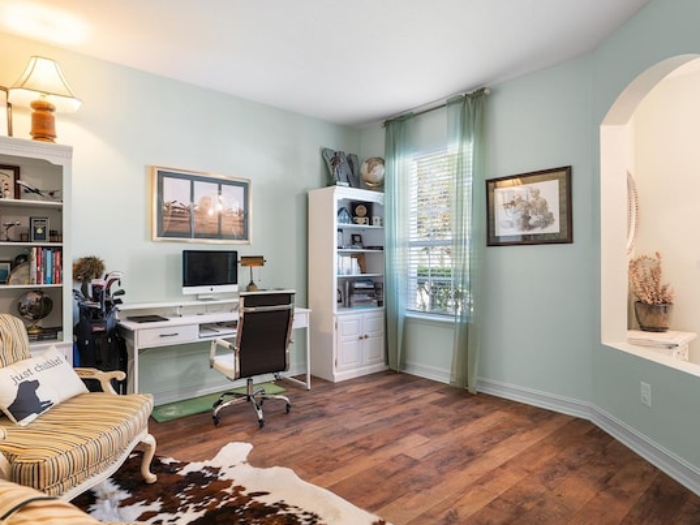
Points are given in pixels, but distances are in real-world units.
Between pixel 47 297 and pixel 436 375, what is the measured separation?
139 inches

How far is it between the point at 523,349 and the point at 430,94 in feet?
8.26

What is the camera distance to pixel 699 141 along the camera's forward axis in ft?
11.9

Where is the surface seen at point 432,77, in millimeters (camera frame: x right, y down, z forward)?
(710, -1613, 3799)

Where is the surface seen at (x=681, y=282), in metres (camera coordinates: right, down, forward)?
(2.75, 0.16, 3.74)

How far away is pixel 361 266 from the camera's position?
5.16 meters

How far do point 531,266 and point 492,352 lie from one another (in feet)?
2.87

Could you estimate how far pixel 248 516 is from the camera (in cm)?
200

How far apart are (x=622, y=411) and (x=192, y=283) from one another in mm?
3409

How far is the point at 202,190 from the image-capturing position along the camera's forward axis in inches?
154

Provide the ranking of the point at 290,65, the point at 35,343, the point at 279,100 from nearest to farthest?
the point at 35,343
the point at 290,65
the point at 279,100

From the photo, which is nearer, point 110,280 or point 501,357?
point 110,280

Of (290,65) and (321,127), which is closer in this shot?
(290,65)

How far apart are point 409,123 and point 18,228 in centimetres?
370

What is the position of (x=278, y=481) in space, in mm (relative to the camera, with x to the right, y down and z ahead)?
(-397, 1204, 2335)

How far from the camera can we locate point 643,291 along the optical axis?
3642 millimetres

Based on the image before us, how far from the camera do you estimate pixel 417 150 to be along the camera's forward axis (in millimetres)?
4676

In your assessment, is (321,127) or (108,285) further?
(321,127)

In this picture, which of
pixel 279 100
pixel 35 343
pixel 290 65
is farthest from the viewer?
pixel 279 100

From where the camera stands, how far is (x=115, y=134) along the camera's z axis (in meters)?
3.39

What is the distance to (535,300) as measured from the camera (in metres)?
3.77

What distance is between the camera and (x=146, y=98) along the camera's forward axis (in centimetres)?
358

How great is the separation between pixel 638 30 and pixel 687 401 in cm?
229
